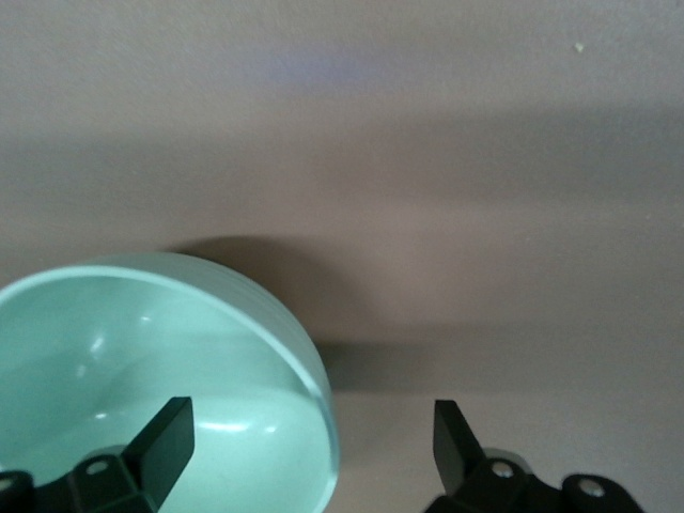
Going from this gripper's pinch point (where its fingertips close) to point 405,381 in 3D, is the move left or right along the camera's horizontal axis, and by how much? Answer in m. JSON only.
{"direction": "right", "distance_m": 0.039}

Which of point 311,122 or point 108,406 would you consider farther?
point 108,406

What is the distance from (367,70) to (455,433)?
0.401 ft

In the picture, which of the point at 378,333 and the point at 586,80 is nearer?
the point at 586,80

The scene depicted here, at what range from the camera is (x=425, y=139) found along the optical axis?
0.494 ft

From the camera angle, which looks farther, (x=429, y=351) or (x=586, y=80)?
(x=429, y=351)

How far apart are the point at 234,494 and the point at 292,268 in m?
0.103

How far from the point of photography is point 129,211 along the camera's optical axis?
17.2 cm

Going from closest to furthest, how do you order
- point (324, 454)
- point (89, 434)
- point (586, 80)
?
point (586, 80)
point (324, 454)
point (89, 434)

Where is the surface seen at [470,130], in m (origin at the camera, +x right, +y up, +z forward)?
(0.045, 0.046, 0.148)

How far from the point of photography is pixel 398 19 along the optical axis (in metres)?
0.137

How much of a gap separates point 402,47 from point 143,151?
0.105 m

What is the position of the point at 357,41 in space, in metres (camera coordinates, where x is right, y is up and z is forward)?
(0.004, 0.074, 0.140)

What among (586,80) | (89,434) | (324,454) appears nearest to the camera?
(586,80)

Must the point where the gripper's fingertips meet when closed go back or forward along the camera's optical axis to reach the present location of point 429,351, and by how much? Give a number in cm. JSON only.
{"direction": "forward", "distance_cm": 2.1}

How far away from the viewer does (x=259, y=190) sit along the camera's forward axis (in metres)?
0.163

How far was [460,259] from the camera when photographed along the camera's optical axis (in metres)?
0.167

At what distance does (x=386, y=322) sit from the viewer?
0.595 feet

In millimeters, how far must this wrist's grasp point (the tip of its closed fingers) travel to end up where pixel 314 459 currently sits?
21

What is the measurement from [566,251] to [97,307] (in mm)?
191

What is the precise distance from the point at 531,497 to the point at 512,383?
0.095m

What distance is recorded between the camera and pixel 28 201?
17.4cm

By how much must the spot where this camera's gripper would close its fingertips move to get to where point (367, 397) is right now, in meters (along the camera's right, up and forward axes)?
(0.022, -0.007, 0.034)

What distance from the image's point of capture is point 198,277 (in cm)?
13.0

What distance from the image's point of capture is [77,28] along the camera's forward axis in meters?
0.146

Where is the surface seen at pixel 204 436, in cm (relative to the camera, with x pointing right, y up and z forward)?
(-6.6, -8.4, 19.3)
